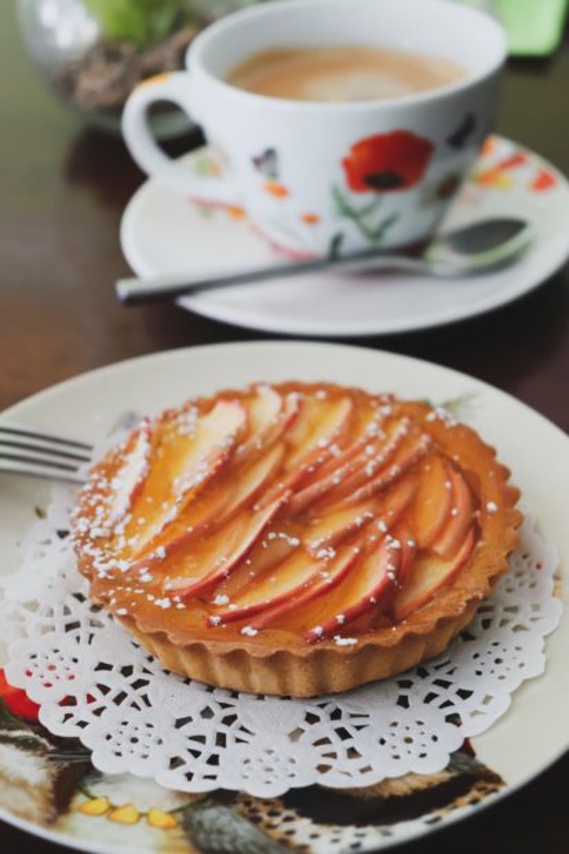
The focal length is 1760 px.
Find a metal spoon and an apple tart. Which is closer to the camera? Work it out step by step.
Metal spoon: pixel (430, 259), depth: about 58.4 cm
Apple tart: pixel (295, 535), depth: about 43.8 cm
Comparison: 43.8 < 58.4
Closer to the camera: apple tart
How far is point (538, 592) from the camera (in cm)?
43.6
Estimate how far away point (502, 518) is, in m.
0.446
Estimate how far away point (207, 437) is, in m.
0.472
